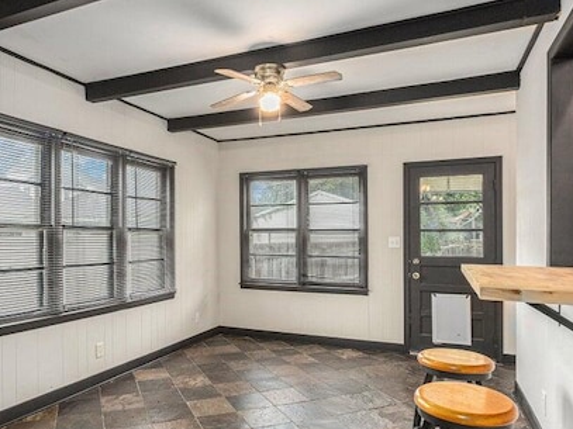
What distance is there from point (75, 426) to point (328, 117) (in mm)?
3801

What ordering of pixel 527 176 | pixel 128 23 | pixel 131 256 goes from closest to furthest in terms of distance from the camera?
pixel 128 23 < pixel 527 176 < pixel 131 256

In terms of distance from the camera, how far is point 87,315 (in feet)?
12.3

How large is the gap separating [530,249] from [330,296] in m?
2.64

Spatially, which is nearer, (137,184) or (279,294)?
(137,184)

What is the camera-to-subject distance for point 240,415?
10.8ft

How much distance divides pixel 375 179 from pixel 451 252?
1.18 metres

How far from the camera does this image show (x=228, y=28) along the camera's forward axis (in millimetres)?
2898

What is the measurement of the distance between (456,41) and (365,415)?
280cm

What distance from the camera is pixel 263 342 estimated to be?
5568 millimetres

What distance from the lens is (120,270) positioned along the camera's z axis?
4.19m

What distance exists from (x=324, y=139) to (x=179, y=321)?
2.84 m

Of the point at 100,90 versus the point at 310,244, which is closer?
the point at 100,90

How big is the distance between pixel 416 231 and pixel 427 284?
0.62 meters

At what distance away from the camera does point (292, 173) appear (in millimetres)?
5731

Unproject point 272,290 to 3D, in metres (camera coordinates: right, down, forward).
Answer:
(-0.20, 1.01, 5.79)

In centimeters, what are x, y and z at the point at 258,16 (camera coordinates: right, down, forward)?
(-18, -121, 275)

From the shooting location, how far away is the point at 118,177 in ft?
13.8

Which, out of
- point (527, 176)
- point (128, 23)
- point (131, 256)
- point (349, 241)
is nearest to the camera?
point (128, 23)

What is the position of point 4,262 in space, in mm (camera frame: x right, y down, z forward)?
(-2064, 351, 3053)

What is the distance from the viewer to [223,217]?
239 inches

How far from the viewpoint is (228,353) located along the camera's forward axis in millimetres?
4997

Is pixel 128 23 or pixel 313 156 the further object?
pixel 313 156
